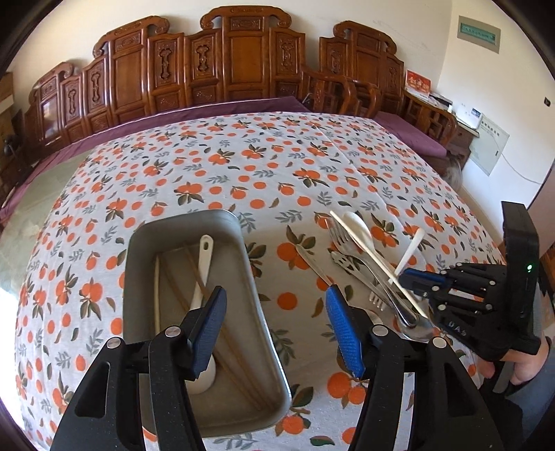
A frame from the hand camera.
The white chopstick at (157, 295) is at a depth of 20.2 cm.
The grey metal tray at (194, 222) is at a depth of 22.3 cm.
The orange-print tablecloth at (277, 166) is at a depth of 37.9 cm.
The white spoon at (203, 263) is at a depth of 22.8 cm.
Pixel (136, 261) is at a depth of 18.8 cm.
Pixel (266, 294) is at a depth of 22.2 cm.
